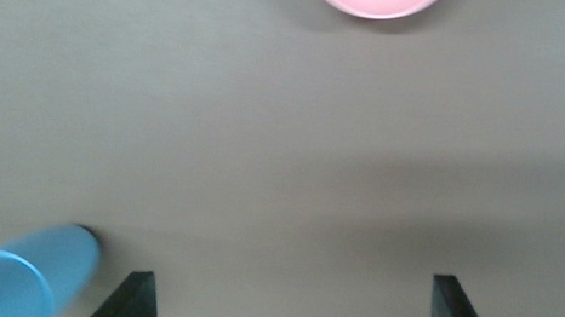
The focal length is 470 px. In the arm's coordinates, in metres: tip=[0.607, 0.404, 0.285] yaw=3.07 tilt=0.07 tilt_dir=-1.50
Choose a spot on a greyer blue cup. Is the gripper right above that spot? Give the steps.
Greyer blue cup: at (6, 289)
Where the gripper would land: (318, 163)
Gap right in the picture: about -0.218 m
Gap up in the picture: about -0.068 m
Picture right, in the arm's axes = (cos(yaw), sin(yaw)) = (cos(3.07), sin(3.07)) = (-0.997, 0.072)
Picture up, in the arm's axes = (-sin(yaw), cos(yaw)) = (-0.072, -0.997)
Move = gap right * picture right + gap up * picture up = -0.218 * (-0.997, 0.072) + (-0.068) * (-0.072, -0.997) = (0.222, 0.052) m
Target = tip + move = (0.607, 0.404) + (0.222, 0.052) = (0.829, 0.456) m
Distance to move = sqrt(0.222^2 + 0.052^2) = 0.228 m
Lined up (within 0.02 m)? 0.228 >= 0.02, so no
